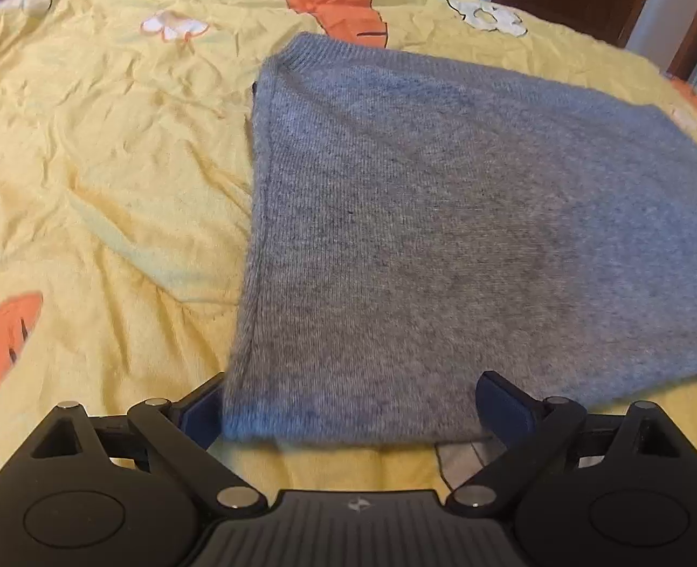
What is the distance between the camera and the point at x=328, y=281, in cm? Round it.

16cm

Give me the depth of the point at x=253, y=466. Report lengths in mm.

129mm

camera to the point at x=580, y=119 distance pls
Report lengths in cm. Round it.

28cm

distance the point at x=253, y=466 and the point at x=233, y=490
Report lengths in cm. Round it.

7cm

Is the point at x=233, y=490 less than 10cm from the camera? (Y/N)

Y

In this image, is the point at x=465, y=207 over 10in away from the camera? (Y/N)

N

